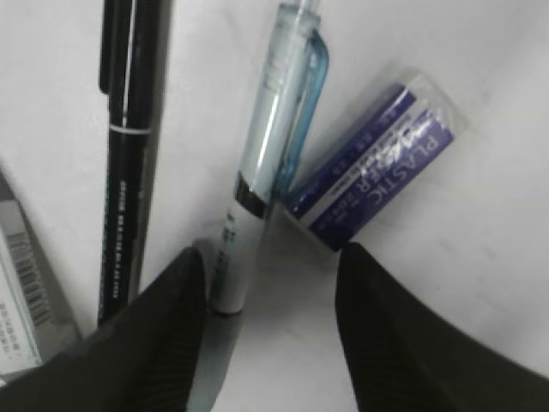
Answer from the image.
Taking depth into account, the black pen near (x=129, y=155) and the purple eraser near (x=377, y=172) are 6.0 cm apart.
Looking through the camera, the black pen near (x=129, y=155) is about 10.2 cm away.
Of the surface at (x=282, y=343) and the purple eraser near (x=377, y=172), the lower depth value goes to the purple eraser near (x=377, y=172).
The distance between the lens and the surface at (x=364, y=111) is 10.9 cm.
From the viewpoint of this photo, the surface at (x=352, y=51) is 10.4 cm away.
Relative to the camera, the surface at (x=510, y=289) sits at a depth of 12.8 cm.
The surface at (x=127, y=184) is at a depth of 10.5 cm.
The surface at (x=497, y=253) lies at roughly 12.4 cm from the camera.
